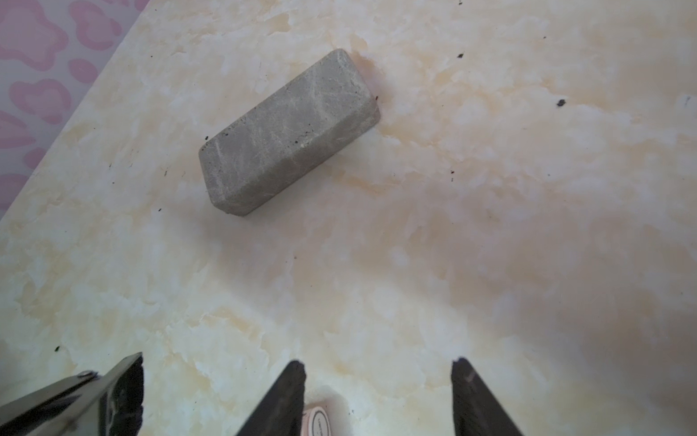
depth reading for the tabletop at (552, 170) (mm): 199
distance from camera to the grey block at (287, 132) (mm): 252
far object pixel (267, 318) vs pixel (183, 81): pixel (183, 81)
